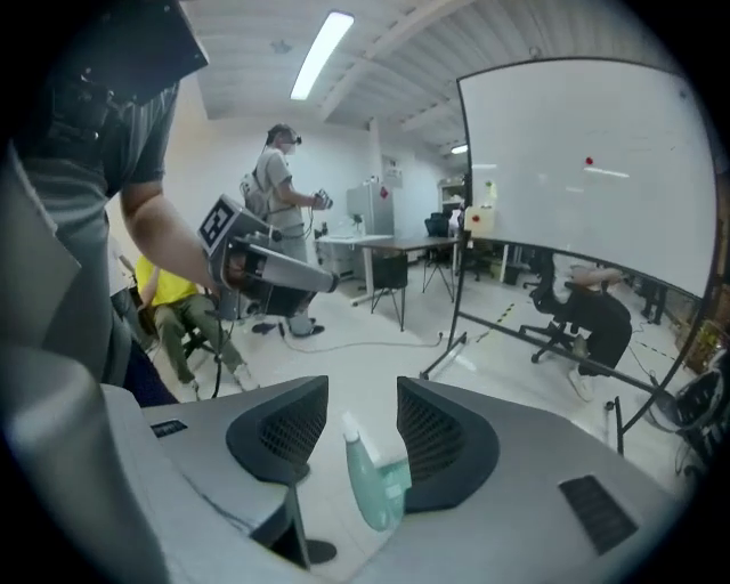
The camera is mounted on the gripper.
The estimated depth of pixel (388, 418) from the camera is ninety-three centimetres.
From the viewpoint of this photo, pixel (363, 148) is three hundred eighteen centimetres away.
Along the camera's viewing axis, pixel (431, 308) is two hundred eighteen centimetres out.
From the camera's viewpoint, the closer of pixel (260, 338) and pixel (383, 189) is pixel (260, 338).
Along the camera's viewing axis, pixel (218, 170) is one hundred ninety-eight centimetres out.
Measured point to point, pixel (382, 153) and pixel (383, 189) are one hundred eighteen centimetres apart.
